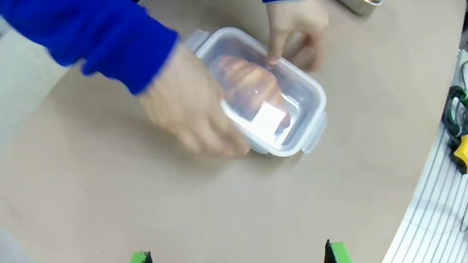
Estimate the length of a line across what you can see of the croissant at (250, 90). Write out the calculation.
Physical size ≈ 12.0 cm
Edges: (215, 73), (287, 109)
Apparent size = √((287 − 215)² + (109 − 73)²) = 80 px
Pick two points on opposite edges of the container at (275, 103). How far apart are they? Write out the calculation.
Physical size ≈ 22.8 cm
Edges: (219, 29), (312, 150)
Apparent size = √((312 − 219)² + (150 − 29)²) = 153 px
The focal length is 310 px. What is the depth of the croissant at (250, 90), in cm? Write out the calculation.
Distance = focal length × physical size ÷ apparent size = 310 × 12.0 ÷ 80 = 46.5 cm
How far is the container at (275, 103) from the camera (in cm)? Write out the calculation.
Distance = focal length × physical size ÷ apparent size = 310 × 22.8 ÷ 153 = 46.2 cm
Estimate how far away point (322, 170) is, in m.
0.476
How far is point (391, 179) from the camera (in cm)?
49.8
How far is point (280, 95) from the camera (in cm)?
45.1
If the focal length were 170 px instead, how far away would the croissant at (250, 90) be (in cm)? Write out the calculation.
Distance = focal length × physical size ÷ apparent size = 170 × 12.0 ÷ 80 = 25.5 cm
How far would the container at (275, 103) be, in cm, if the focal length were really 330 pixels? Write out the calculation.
Distance = focal length × physical size ÷ apparent size = 330 × 22.8 ÷ 153 = 49.2 cm
